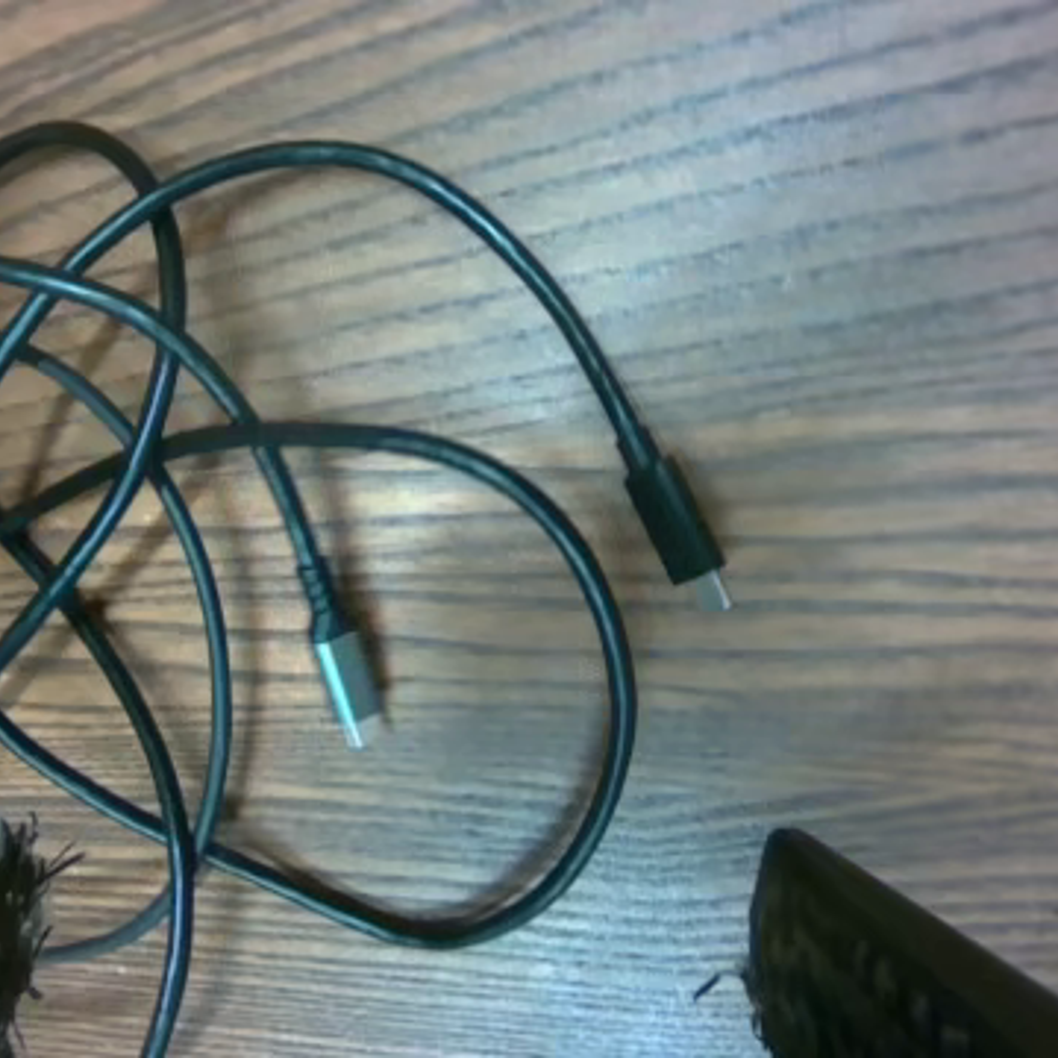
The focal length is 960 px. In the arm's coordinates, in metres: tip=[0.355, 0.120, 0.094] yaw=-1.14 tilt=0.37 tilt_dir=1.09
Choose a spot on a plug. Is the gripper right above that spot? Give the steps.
Plug: pixel (671, 515)
Spot straight below the gripper: (526, 631)
Gap right in the picture ~ 0.027 m
Gap up in the picture ~ 0.025 m
Picture right, in the arm's axes = (cos(yaw), sin(yaw)) = (cos(-1.14), sin(-1.14)) = (0.418, -0.909)
Picture up, in the arm's axes = (-sin(yaw), cos(yaw)) = (0.909, 0.418)
Move = gap right * picture right + gap up * picture up = 0.027 * (0.418, -0.909) + 0.025 * (0.909, 0.418) = (0.034, -0.014) m
New position = tip + move = (0.355, 0.120) + (0.034, -0.014) = (0.389, 0.106) m
Distance to move = sqrt(0.034**2 + (-0.014)**2) = 0.037 m
Lined up (within 0.02 m)? 0.037 >= 0.02, so no
